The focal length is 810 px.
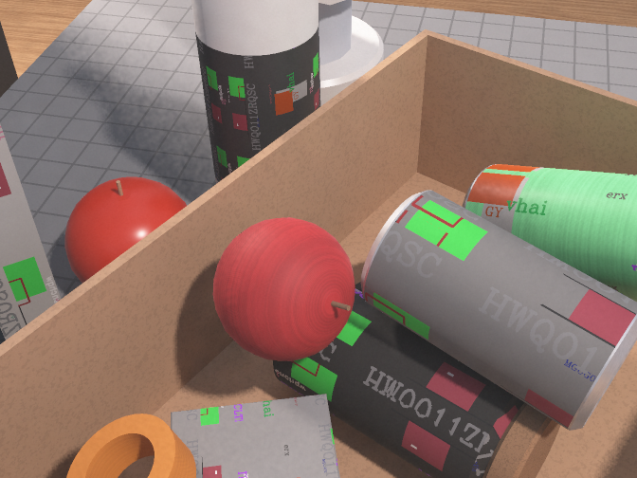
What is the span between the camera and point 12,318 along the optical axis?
0.47m

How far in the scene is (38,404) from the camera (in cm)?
38.4

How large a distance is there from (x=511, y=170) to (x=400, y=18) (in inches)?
15.66

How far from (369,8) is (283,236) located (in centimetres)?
51.0

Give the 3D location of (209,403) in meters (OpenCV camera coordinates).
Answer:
(-0.064, 0.096, 0.472)

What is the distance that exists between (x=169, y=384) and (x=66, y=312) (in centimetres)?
11.1

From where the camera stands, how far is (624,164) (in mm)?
507

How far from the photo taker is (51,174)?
638 millimetres

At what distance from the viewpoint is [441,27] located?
79.7cm

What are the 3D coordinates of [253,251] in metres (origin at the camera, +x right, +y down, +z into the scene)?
(-0.030, 0.006, 0.378)

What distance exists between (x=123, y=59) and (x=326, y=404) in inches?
19.65

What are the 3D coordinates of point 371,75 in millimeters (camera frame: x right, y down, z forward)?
(33, -103, 510)

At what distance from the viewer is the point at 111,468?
0.35 metres

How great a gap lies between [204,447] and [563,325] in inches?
6.48

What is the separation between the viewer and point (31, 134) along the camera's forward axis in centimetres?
67.8

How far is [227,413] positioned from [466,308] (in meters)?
0.12

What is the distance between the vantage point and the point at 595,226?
0.41 m

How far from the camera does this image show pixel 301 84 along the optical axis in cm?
49.9
